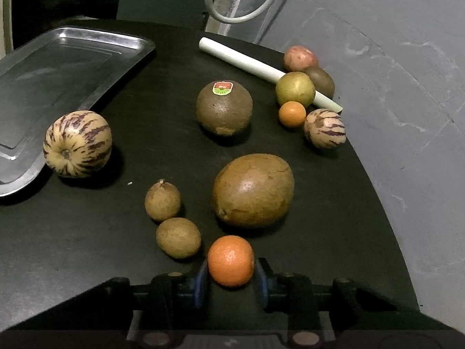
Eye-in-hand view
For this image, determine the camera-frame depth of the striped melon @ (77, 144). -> around 15 centimetres
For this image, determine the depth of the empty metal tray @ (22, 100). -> around 20 centimetres
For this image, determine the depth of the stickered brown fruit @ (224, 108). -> around 23 centimetres
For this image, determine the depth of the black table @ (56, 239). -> around 15 centimetres
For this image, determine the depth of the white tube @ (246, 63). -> around 35 centimetres
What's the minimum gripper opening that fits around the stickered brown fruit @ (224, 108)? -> around 6 centimetres
